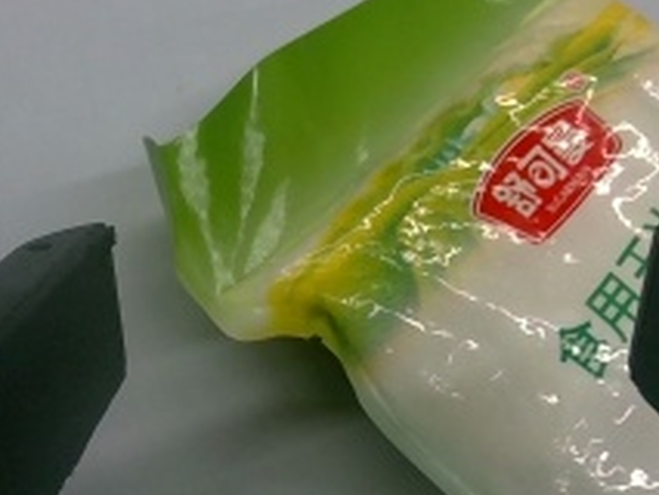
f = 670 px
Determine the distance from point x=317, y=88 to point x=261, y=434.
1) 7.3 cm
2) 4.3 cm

1

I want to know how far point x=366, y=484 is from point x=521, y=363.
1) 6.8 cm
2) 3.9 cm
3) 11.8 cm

2

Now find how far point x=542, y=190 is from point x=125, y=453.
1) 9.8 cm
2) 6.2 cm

1

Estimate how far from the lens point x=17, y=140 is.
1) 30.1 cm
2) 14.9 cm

2

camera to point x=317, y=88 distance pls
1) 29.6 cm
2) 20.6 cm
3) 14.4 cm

3

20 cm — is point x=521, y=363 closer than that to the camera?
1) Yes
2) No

1

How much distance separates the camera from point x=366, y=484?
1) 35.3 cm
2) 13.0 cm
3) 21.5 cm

2

